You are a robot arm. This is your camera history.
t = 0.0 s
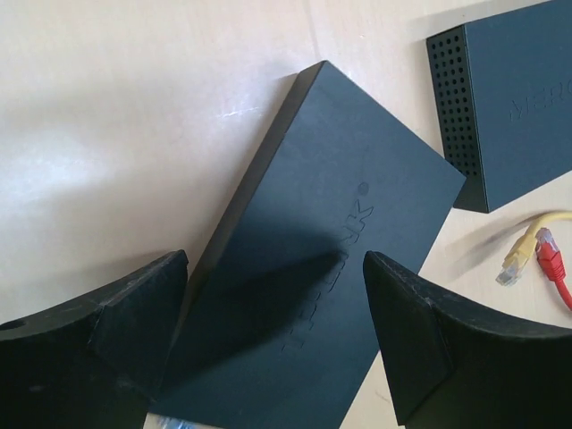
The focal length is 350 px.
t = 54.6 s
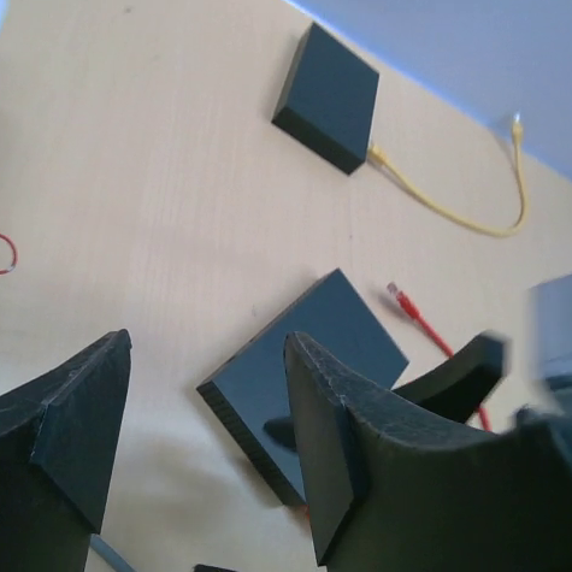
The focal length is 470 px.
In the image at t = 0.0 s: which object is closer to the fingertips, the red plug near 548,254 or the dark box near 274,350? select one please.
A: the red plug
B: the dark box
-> B
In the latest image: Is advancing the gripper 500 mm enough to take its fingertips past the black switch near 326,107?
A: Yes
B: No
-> A
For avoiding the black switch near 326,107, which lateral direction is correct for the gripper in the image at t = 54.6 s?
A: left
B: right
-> A
